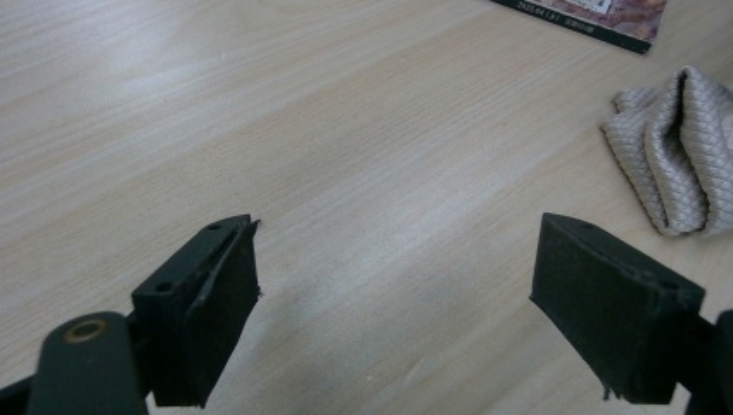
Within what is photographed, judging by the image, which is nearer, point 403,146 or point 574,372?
point 574,372

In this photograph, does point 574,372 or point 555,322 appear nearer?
point 555,322

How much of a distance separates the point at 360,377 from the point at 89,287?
0.295 ft

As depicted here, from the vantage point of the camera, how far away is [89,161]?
140mm

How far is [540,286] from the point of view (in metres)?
0.093

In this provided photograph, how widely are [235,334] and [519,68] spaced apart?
0.523ft

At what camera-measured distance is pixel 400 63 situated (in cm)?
16.9

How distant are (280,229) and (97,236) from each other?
0.203ft

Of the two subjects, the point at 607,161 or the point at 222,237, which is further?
the point at 607,161

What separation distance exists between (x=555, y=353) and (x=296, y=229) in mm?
91

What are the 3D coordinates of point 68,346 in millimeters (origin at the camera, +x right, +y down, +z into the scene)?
(-45, 21, 56)

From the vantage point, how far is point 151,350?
0.062 metres

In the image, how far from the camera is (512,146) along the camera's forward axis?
14.8 cm

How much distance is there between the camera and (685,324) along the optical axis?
0.060 metres

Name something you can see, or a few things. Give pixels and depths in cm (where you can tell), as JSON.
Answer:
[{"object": "cloth", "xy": [673, 156], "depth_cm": 13.5}, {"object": "colourful magazine", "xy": [595, 14]}]

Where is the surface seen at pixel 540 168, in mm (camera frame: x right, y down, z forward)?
(66, -15, 143)

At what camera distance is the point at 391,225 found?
0.431 feet

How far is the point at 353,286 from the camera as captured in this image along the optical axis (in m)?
0.121
